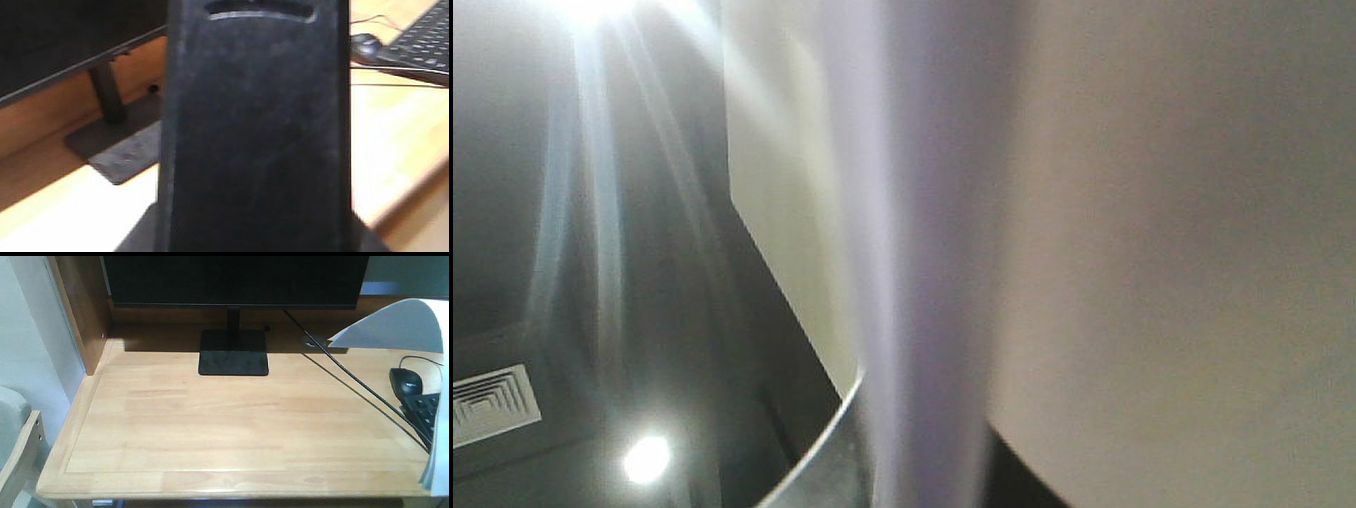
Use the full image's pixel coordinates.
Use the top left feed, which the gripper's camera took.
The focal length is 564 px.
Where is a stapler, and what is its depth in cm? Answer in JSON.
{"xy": [256, 135], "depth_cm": 8.7}
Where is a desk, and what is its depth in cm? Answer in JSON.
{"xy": [32, 248], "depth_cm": 67.2}
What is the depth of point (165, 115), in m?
0.089
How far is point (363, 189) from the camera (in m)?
0.661
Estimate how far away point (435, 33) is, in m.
0.923
